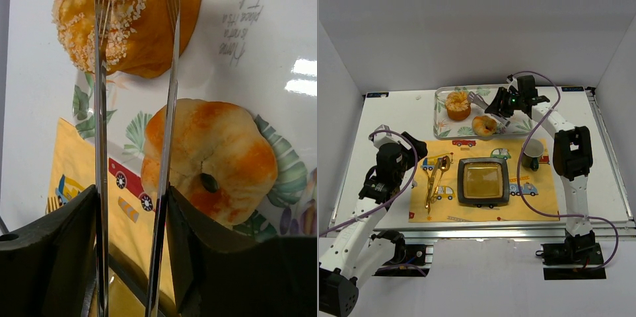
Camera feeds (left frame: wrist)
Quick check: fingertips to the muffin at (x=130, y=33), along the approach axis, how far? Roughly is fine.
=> 12 centimeters forward.
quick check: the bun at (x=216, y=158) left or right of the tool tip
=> My answer: right.
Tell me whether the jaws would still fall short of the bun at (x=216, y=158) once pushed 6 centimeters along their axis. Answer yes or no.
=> No
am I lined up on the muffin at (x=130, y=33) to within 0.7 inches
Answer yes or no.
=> No
